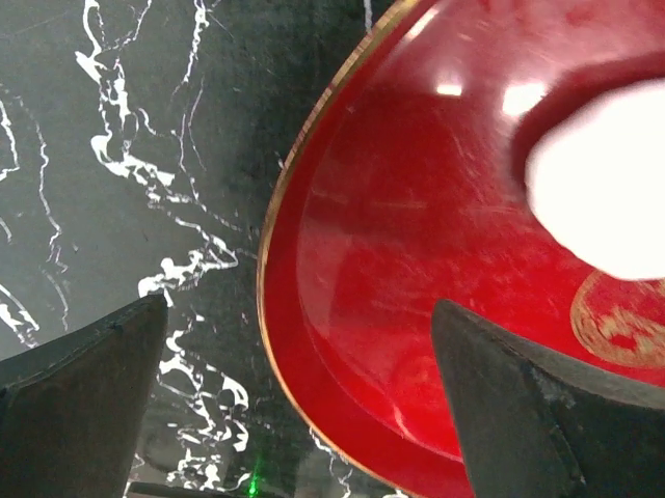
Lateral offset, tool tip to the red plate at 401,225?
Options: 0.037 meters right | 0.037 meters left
0.037 meters right

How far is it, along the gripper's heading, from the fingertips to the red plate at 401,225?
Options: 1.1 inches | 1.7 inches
1.1 inches

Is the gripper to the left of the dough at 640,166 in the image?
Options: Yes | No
Yes

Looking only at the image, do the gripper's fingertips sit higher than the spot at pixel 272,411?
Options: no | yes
yes

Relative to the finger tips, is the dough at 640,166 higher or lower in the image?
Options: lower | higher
higher

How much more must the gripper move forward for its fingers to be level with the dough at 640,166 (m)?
0.013 meters

